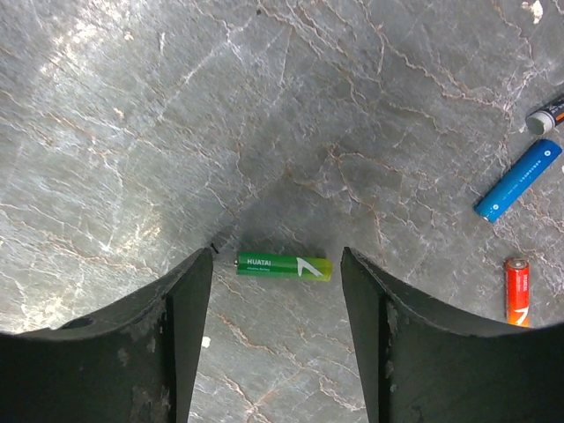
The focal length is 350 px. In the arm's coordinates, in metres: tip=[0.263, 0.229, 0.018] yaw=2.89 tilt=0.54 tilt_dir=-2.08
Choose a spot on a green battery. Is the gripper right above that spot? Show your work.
Green battery: at (284, 265)
Spot straight below the gripper: (275, 253)
Gap right in the picture ≈ 0.003 m
Gap up in the picture ≈ -0.005 m
Picture right, in the arm's axes = (cos(yaw), sin(yaw)) = (cos(2.89), sin(2.89)) = (-0.969, 0.249)
Picture up, in the arm's axes = (-sin(yaw), cos(yaw)) = (-0.249, -0.969)
Move = gap right × picture right + gap up × picture up = 0.003 × (-0.969, 0.249) + (-0.005) × (-0.249, -0.969) = (-0.002, 0.006) m
New position = tip + move = (0.263, 0.229) + (-0.002, 0.006) = (0.261, 0.235) m
Length of the move = √((-0.002)² + 0.006²) = 0.006 m
Lined up (within 0.02 m)? 0.006 < 0.02, so yes
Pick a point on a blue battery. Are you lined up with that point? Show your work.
Blue battery: at (519, 181)
Spot straight below the gripper: (275, 253)
Gap right in the picture ≈ 0.110 m
Gap up in the picture ≈ 0.028 m
Picture right, in the arm's axes = (cos(yaw), sin(yaw)) = (cos(2.89), sin(2.89)) = (-0.969, 0.249)
Picture up, in the arm's axes = (-sin(yaw), cos(yaw)) = (-0.249, -0.969)
Move = gap right × picture right + gap up × picture up = 0.110 × (-0.969, 0.249) + 0.028 × (-0.249, -0.969) = (-0.114, 0.000) m
New position = tip + move = (0.263, 0.229) + (-0.114, 0.000) = (0.149, 0.229) m
Length of the move = √((-0.114)² + 0.000²) = 0.114 m
Lined up (within 0.02 m)? 0.114 ≥ 0.02, so no
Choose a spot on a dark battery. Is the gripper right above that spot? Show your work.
Dark battery: at (546, 115)
Spot straight below the gripper: (275, 253)
Gap right in the picture ≈ 0.116 m
Gap up in the picture ≈ 0.057 m
Picture right, in the arm's axes = (cos(yaw), sin(yaw)) = (cos(2.89), sin(2.89)) = (-0.969, 0.249)
Picture up, in the arm's axes = (-sin(yaw), cos(yaw)) = (-0.249, -0.969)
Move = gap right × picture right + gap up × picture up = 0.116 × (-0.969, 0.249) + 0.057 × (-0.249, -0.969) = (-0.127, -0.026) m
New position = tip + move = (0.263, 0.229) + (-0.127, -0.026) = (0.136, 0.203) m
Length of the move = √((-0.127)² + (-0.026)²) = 0.130 m
Lined up (within 0.02 m)? 0.130 ≥ 0.02, so no
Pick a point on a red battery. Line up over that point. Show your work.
Red battery: at (517, 292)
Spot straight below the gripper: (275, 253)
Gap right in the picture ≈ 0.127 m
Gap up in the picture ≈ -0.033 m
Picture right, in the arm's axes = (cos(yaw), sin(yaw)) = (cos(2.89), sin(2.89)) = (-0.969, 0.249)
Picture up, in the arm's axes = (-sin(yaw), cos(yaw)) = (-0.249, -0.969)
Move = gap right × picture right + gap up × picture up = 0.127 × (-0.969, 0.249) + (-0.033) × (-0.249, -0.969) = (-0.115, 0.064) m
New position = tip + move = (0.263, 0.229) + (-0.115, 0.064) = (0.148, 0.293) m
Length of the move = √((-0.115)² + 0.064²) = 0.132 m
Lined up before moving (within 0.02 m)? 0.132 ≥ 0.02, so no
